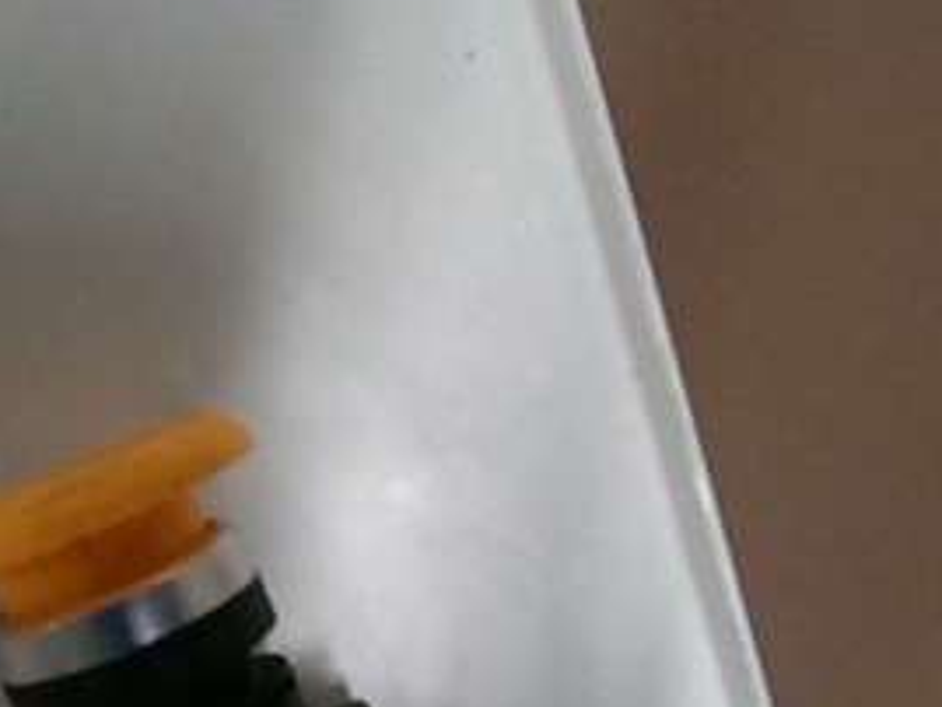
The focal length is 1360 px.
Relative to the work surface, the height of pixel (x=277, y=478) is 21.1 centimeters.
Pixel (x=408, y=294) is 21.0 centimeters above the work surface.
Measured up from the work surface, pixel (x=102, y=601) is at 23.9 centimeters.
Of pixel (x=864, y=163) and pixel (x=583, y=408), pixel (x=864, y=163) is lower.
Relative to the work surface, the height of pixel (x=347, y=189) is 21.1 centimeters.
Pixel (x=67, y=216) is 21.2 centimeters above the work surface.
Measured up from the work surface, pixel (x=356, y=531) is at 21.0 centimeters.
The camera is 37.3 centimeters above the work surface.
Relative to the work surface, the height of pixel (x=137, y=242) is 21.1 centimeters.
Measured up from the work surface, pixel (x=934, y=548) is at 0.0 centimeters.
